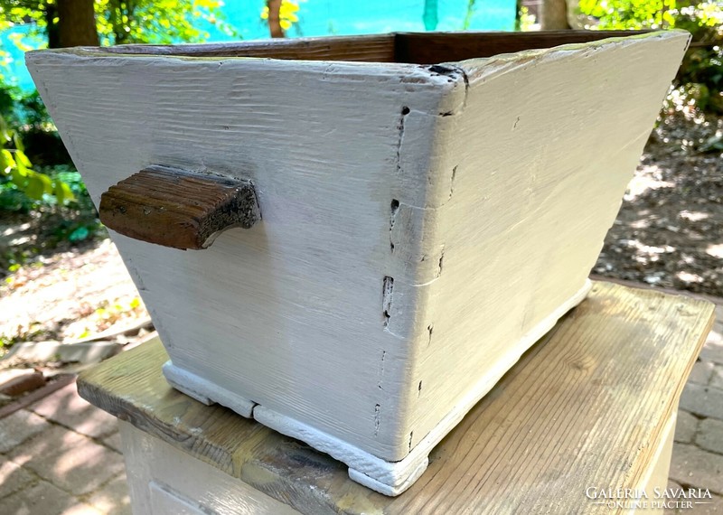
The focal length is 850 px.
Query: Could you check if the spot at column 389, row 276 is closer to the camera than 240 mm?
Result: no
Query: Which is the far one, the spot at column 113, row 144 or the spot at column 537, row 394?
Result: the spot at column 537, row 394
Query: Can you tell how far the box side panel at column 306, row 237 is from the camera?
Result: 551 mm
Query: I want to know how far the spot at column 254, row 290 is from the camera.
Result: 600 mm
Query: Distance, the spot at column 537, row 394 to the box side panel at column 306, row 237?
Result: 268 mm
